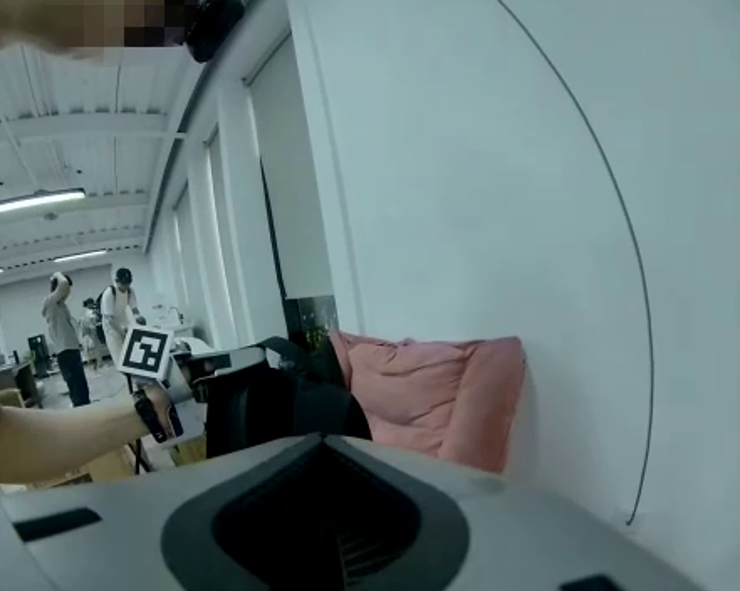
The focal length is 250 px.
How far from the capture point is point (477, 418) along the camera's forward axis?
521 millimetres

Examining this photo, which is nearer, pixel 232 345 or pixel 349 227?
pixel 349 227

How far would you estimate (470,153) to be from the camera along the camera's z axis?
565mm

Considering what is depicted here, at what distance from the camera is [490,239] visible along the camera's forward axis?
577 millimetres

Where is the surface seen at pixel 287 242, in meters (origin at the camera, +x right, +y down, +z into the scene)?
(-0.493, -0.330, 1.482)

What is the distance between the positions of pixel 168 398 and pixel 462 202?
696mm

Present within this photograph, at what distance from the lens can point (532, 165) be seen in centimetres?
48.6

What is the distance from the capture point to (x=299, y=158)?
1263 millimetres

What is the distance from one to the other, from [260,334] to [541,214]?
59.86 inches

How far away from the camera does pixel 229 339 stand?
2.20 meters

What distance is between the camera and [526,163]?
0.49 m

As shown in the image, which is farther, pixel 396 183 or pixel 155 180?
pixel 155 180

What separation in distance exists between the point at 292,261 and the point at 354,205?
78.4 centimetres

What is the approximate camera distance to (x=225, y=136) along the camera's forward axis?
52.33 inches

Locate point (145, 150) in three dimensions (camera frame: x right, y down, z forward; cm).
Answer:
(-251.6, -178.4, 205.5)

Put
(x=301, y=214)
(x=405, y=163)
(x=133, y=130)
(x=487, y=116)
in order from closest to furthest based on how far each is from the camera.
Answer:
(x=487, y=116)
(x=405, y=163)
(x=301, y=214)
(x=133, y=130)

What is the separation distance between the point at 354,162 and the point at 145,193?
4302 mm
